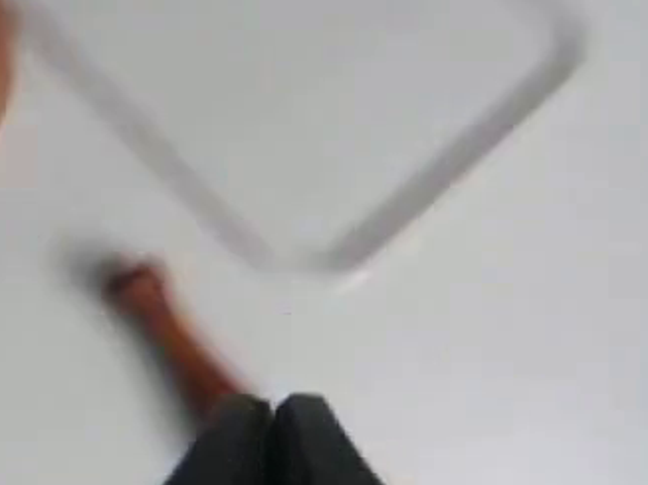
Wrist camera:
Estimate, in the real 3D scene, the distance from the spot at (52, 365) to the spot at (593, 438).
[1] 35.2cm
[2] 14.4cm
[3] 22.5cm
[3] 22.5cm
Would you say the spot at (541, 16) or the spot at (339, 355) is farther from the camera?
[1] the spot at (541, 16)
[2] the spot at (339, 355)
[1] the spot at (541, 16)
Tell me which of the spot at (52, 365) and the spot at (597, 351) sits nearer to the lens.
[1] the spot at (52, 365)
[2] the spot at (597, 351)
[1] the spot at (52, 365)
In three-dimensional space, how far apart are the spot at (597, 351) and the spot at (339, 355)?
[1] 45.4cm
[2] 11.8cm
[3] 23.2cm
[2] 11.8cm
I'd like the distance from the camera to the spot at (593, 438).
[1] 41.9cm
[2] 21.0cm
[1] 41.9cm
